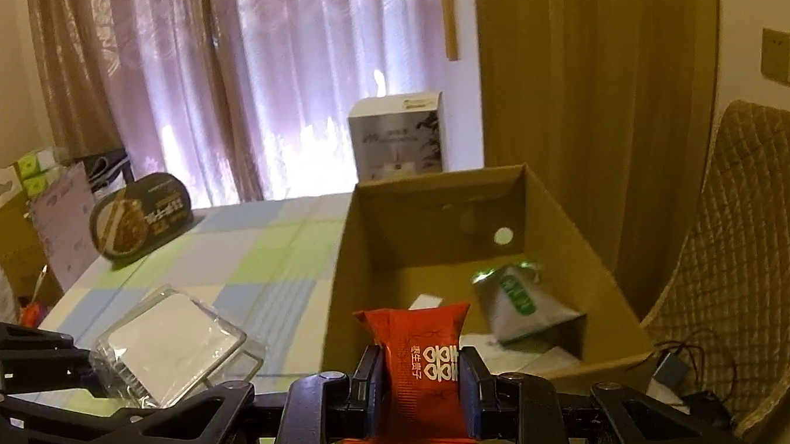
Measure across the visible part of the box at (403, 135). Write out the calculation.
Actual size ≈ 13.1 cm
Endpoints: (352, 141), (440, 131)
Apparent size = √((440 - 352)² + (141 - 131)²) = 89 px
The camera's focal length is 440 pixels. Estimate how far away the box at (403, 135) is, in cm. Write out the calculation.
Distance = focal length × actual size / apparent size = 440 × 13.1 / 89 = 64.8 cm
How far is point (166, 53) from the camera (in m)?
1.357
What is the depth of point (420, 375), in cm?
13.5
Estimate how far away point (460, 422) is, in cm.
13.1
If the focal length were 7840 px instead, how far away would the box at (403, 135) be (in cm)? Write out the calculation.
Distance = focal length × actual size / apparent size = 7840 × 13.1 / 89 = 1154.0 cm
